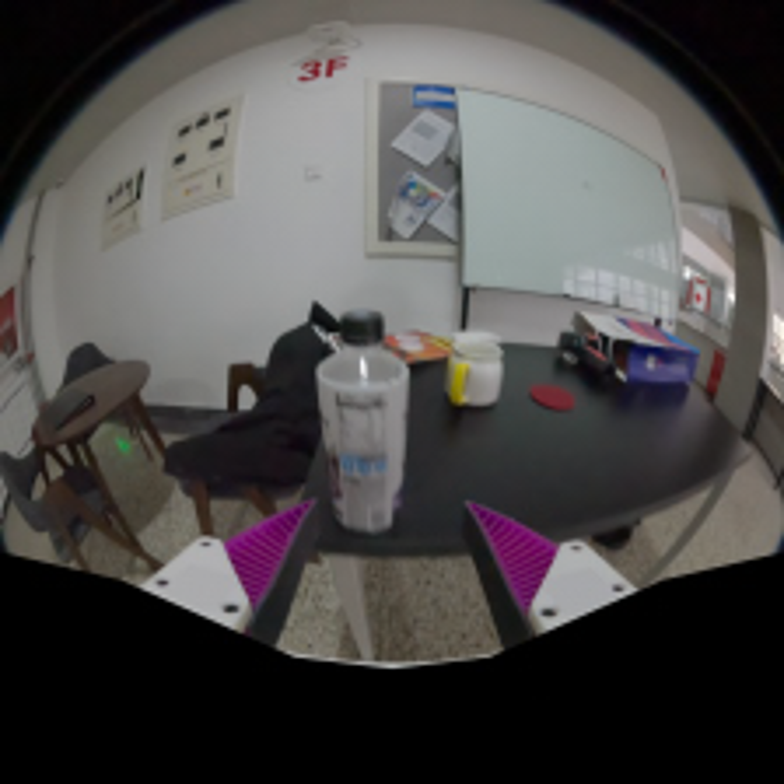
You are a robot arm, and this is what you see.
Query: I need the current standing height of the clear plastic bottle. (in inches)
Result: 7.3 in
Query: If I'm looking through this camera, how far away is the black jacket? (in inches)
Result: 25.9 in
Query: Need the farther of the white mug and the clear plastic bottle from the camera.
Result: the white mug
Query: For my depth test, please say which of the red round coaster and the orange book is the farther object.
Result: the orange book
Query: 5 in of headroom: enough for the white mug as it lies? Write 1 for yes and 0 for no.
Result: 1
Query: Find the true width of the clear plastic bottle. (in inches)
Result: 2.2 in
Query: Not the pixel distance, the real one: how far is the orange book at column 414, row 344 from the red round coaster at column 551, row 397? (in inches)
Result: 13.7 in
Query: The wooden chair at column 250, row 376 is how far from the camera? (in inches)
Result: 42.3 in
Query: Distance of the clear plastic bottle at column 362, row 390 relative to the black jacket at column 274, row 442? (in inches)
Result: 21.3 in
